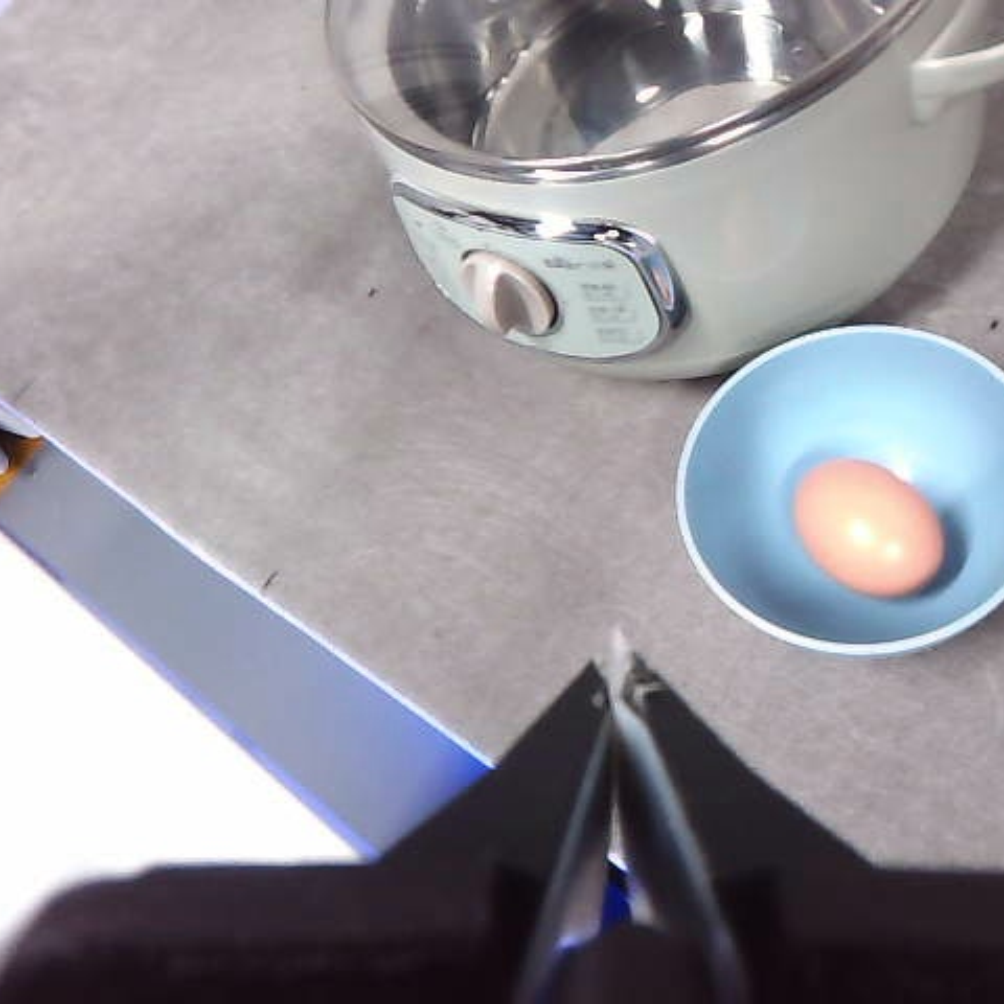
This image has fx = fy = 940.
1. Would a 8 cm slot accommodate the egg widthwise? Return JSON.
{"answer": true}
2. What is the longest measurement of the egg? (Unit: centimetres) Return JSON.
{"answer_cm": 5.6}
3. how long the knob in real life
(Unit: centimetres) Return JSON.
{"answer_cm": 3.9}
